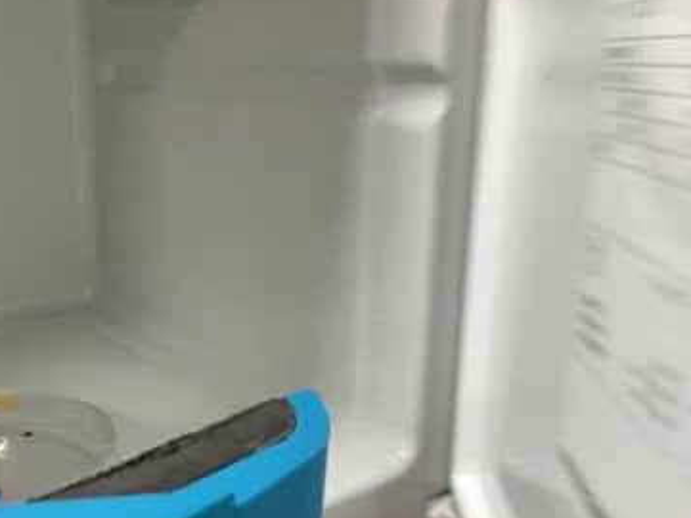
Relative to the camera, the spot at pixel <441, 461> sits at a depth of 298 millimetres.
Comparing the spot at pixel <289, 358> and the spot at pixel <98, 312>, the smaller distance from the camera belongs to the spot at pixel <289, 358>.
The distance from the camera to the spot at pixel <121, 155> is 415 millimetres.
